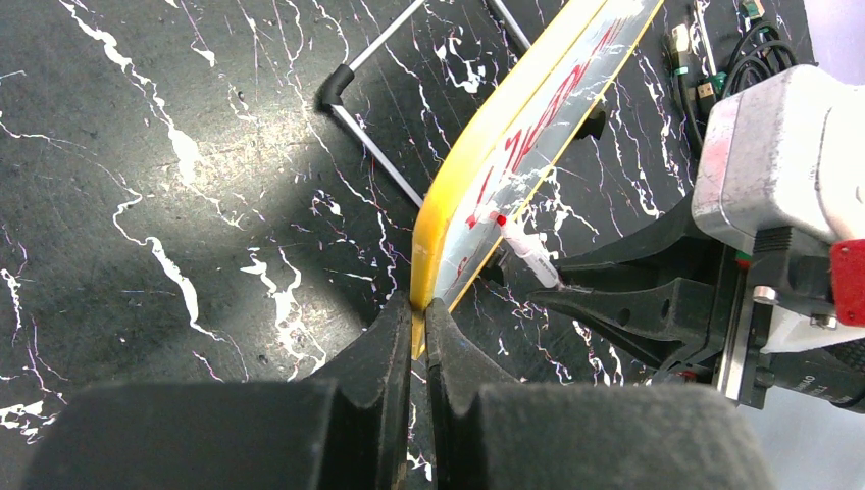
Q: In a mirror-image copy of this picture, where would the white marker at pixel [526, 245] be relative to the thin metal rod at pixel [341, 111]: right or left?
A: Left.
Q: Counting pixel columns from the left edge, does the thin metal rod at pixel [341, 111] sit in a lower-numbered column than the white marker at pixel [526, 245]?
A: Yes.
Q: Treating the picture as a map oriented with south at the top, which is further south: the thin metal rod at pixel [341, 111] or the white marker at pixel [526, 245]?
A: The thin metal rod.
